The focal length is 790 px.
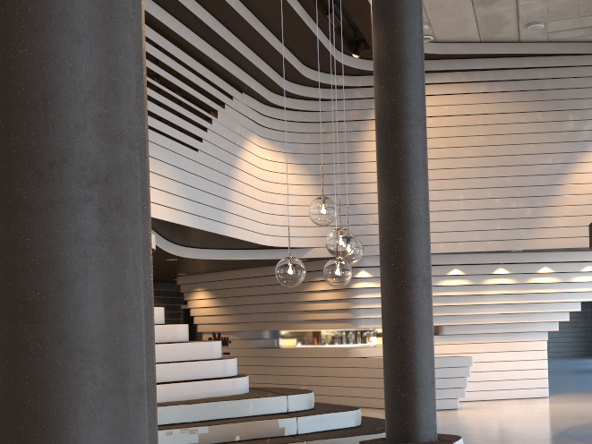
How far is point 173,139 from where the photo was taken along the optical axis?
10214 mm

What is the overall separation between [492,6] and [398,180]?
7.29m

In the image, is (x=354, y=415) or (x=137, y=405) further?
(x=354, y=415)

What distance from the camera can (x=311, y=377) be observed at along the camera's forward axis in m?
15.0

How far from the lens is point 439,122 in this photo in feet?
45.3

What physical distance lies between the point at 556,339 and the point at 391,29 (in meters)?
25.6

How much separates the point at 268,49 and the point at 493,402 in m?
7.44

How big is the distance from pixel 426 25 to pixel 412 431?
855cm

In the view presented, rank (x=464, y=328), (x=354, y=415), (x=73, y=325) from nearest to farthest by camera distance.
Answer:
(x=73, y=325), (x=354, y=415), (x=464, y=328)

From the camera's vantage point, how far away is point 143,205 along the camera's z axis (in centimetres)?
157

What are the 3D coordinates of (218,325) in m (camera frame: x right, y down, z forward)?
(-1.65, 2.22, 16.79)

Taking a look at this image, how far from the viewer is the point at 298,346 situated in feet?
51.4

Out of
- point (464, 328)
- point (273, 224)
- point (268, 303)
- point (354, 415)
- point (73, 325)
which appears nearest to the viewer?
point (73, 325)

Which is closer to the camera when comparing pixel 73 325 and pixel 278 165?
pixel 73 325

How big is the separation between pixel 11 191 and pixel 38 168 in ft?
0.21

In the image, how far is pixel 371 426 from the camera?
7542 mm

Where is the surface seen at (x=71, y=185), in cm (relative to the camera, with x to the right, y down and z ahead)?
(-40, -6, 144)

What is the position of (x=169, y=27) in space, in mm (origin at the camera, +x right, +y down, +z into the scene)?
(-1532, -2338, 9951)

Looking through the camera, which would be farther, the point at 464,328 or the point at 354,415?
the point at 464,328

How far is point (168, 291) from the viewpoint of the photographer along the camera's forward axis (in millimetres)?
17933

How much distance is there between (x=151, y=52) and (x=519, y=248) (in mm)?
7061

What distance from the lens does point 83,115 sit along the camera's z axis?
1.47m

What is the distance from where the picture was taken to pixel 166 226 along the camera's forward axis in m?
10.2
